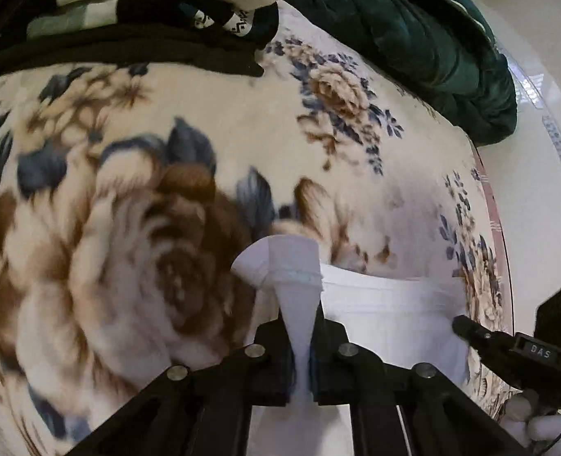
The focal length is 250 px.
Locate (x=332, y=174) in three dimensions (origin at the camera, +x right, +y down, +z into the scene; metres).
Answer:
(0.048, -0.049, 0.223)

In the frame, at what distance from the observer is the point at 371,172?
0.825 feet

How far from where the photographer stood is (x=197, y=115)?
0.567ft

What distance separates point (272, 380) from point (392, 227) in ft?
0.722

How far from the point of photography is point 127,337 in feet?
0.373

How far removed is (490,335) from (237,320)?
0.263 metres

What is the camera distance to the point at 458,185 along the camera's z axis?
0.388 meters

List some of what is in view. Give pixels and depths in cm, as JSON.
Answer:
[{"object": "dark green velvet cushion", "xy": [410, 34], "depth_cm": 26.5}, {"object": "small white garment", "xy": [385, 317], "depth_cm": 19.7}, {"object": "floral blanket", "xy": [131, 218], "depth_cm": 13.3}]

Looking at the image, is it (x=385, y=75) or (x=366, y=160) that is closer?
(x=366, y=160)

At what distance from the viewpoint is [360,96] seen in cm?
29.0

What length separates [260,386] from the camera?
66mm

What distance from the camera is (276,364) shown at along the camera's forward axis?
0.247 feet

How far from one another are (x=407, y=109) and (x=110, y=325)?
0.478 meters

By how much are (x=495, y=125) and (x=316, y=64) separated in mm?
647

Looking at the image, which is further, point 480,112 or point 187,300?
point 480,112

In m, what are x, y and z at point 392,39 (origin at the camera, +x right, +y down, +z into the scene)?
(0.168, -0.297, 0.279)

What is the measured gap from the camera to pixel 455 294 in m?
0.277

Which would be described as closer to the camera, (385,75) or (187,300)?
(187,300)
